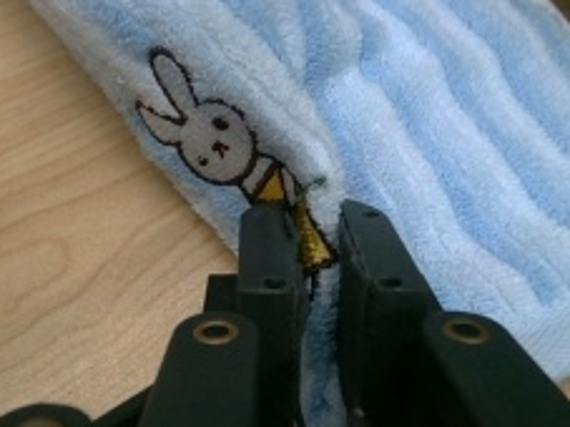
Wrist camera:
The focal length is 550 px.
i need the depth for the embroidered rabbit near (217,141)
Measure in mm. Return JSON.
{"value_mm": 98}
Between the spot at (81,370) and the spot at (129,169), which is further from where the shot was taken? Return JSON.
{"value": "spot at (129,169)"}
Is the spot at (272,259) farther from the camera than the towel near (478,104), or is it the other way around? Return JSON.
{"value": "towel near (478,104)"}
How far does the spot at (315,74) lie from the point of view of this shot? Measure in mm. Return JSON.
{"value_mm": 122}
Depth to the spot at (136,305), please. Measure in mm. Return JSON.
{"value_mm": 107}
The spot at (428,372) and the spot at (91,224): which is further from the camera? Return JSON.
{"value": "spot at (91,224)"}
